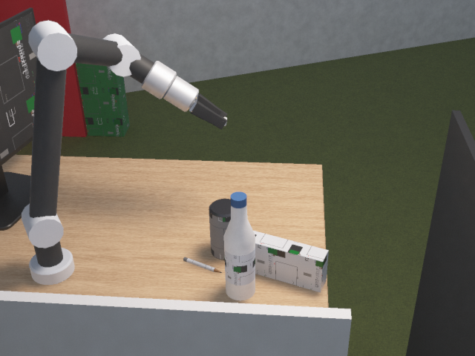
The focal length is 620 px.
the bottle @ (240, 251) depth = 116 cm
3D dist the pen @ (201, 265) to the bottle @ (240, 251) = 17 cm
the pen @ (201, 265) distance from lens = 130 cm
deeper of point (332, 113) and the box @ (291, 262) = point (332, 113)
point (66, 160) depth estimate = 170 cm
